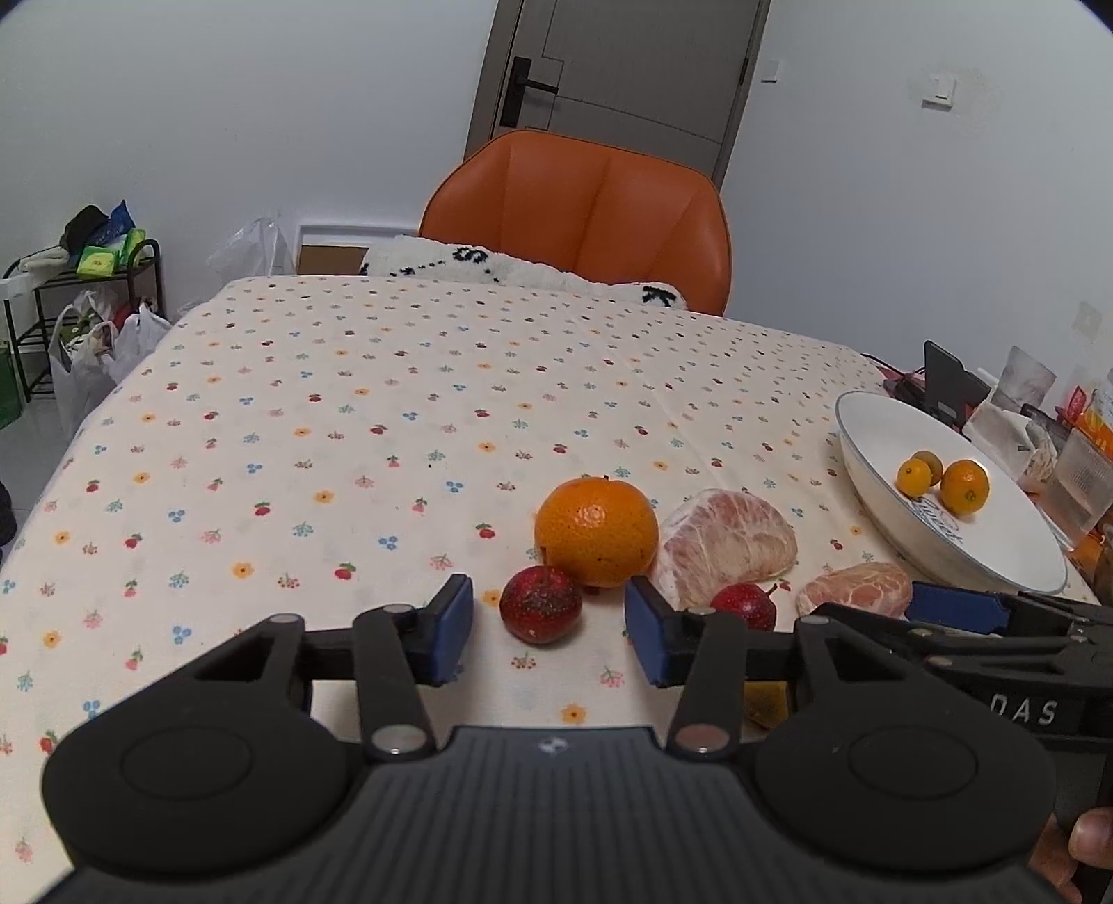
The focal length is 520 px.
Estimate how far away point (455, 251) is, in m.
0.685
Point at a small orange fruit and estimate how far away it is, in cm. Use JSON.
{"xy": [913, 478], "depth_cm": 27.7}
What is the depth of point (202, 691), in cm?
5.9
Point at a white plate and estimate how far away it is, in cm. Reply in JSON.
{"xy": [960, 553], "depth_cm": 18.7}
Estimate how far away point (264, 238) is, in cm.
116.5
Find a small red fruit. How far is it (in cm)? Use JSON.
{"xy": [539, 607], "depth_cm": 15.4}
